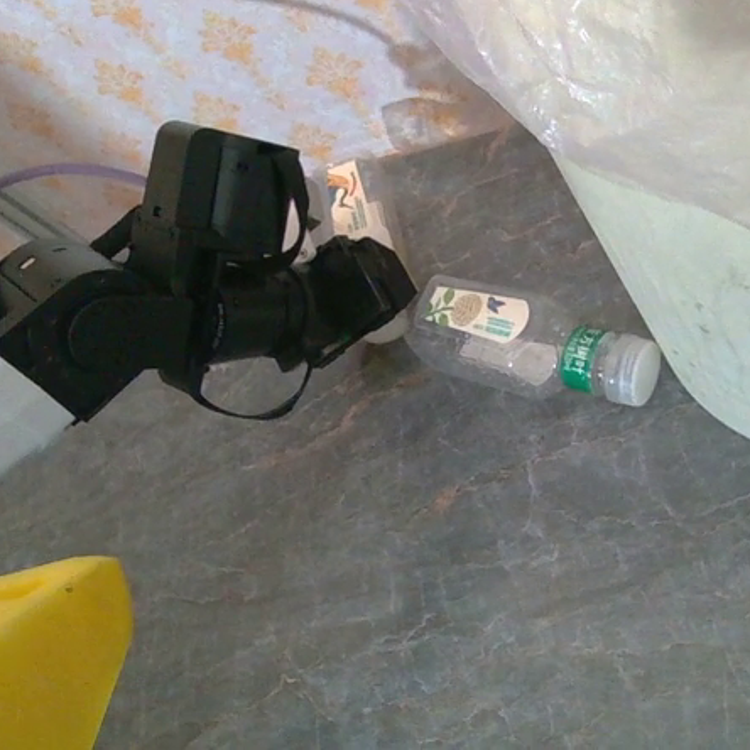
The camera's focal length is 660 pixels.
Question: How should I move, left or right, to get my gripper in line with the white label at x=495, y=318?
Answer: right

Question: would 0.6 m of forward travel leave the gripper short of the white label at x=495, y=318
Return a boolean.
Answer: false

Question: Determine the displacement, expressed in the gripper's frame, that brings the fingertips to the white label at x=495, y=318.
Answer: right 0.024 m, then down 0.097 m, then forward 0.309 m

